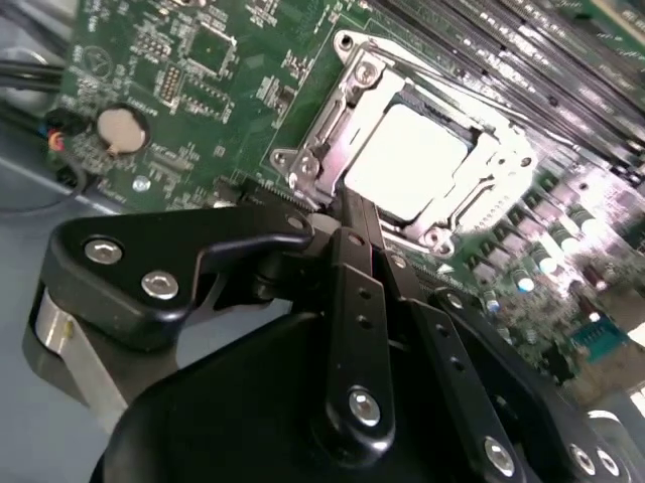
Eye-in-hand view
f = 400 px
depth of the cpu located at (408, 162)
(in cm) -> 17.1cm.
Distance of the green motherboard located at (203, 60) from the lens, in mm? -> 161mm.
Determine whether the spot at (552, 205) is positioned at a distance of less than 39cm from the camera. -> Yes.
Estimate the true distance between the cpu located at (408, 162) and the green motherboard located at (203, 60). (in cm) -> 9.5cm.
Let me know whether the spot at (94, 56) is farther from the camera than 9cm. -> Yes.
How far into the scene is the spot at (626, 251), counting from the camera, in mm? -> 199mm.
